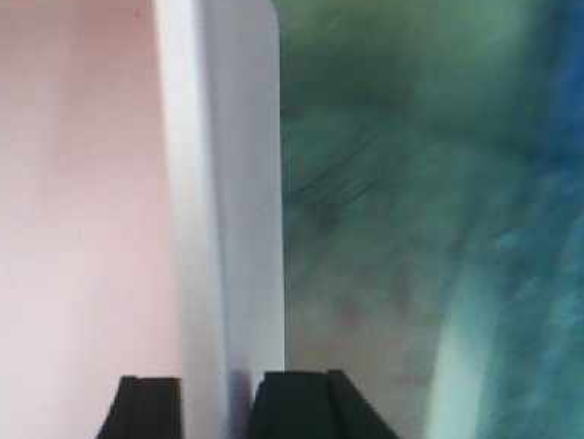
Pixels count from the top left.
Query: Point [77, 436] — depth? I need it in centimetres. A rough figure will do.
Result: 19 cm.
Query: Report the depth value at the thin wall @ [216, 117]. I need it in centimetres. A rough figure will do.
Result: 11 cm.
Query: What is the true 3D distance from point [392, 74] to the thin wall @ [216, 117]? I need it in centimetres. A rough figure will do.
Result: 23 cm.
Query: What is the depth value of point [561, 380]? I need it in centimetres. A rough figure will do.
Result: 29 cm.
Query: Estimate the camera's range to point [150, 198]. I need it in centimetres. A rough figure will do.
Result: 20 cm.
Query: Is point [350, 253] more than 60 cm from where the picture was taken?
Result: No.
Query: From the camera's point of view, is point [418, 389] or point [254, 375] farther away?
Result: Point [418, 389].
Query: Report the depth value at point [392, 74]. I need it in centimetres. A rough figure will do.
Result: 33 cm.
